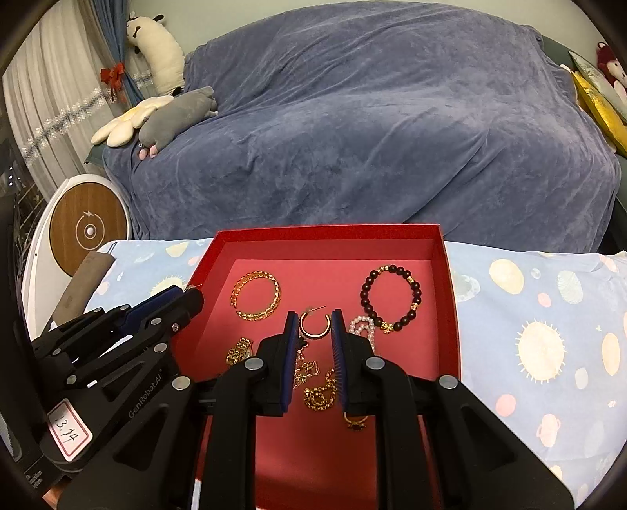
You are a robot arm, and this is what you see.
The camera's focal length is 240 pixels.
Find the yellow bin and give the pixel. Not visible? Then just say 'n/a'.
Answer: n/a
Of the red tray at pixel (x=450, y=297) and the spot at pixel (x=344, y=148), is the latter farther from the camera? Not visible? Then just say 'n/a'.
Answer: yes
